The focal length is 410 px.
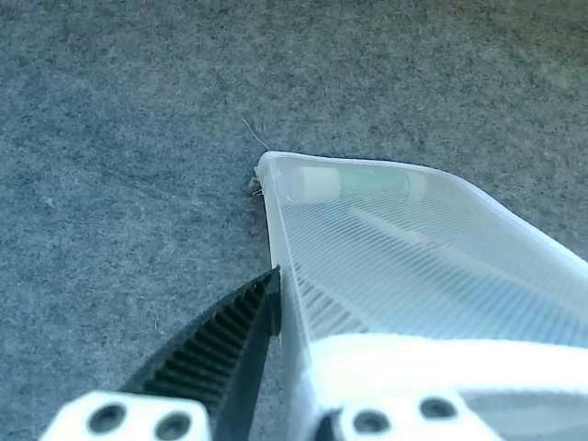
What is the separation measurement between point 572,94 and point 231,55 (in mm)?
245

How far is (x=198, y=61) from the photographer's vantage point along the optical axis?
0.922 feet

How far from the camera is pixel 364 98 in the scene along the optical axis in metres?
0.28

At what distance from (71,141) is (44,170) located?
0.02 metres

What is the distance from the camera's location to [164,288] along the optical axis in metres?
0.24

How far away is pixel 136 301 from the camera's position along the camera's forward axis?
0.789 ft

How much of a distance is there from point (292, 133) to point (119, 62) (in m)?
0.12

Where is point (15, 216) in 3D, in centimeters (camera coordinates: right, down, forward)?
(-16.7, -0.2, 24.7)

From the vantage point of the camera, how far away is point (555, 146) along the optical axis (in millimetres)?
287

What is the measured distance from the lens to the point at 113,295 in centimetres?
24.0

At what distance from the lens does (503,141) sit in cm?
28.4

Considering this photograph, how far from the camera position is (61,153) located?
10.16 inches

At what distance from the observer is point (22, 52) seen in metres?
0.27

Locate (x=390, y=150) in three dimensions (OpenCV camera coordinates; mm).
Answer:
(62, -46, 276)

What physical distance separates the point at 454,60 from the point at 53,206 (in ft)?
0.93

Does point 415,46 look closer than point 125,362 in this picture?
No

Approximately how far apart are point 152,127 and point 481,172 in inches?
8.56

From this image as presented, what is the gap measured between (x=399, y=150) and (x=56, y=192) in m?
0.22

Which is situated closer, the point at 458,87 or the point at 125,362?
the point at 125,362

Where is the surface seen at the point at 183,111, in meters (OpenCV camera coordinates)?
(-0.074, -0.071, 0.271)
